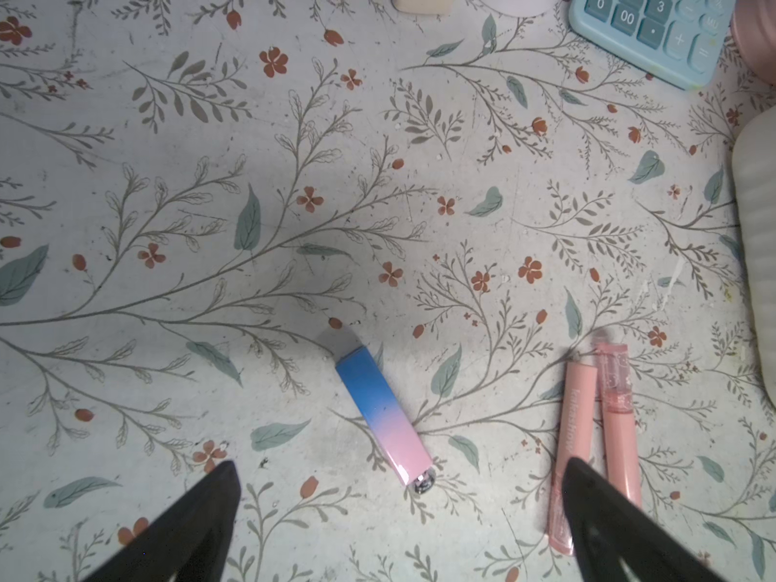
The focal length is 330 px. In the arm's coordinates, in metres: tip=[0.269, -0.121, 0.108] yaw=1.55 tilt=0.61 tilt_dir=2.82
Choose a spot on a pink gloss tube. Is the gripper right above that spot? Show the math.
Pink gloss tube: pixel (580, 374)
Where the gripper would land: (368, 413)
Error right in the image: about 0.130 m
Error up in the image: about 0.015 m
Image right, in the arm's axes = (cos(yaw), sin(yaw)) = (cos(1.55), sin(1.55)) = (0.021, 1.000)
Image up, in the arm's axes = (-sin(yaw), cos(yaw)) = (-1.000, 0.021)
Move = error right * image right + error up * image up = 0.130 * (0.021, 1.000) + 0.015 * (-1.000, 0.021) = (-0.012, 0.130) m
Goal = tip + move = (0.269, -0.121) + (-0.012, 0.130) = (0.257, 0.009) m
Length of the move = sqrt((-0.012)^2 + 0.130^2) = 0.131 m
Lined up (within 0.02 m)? 0.131 >= 0.02, so no
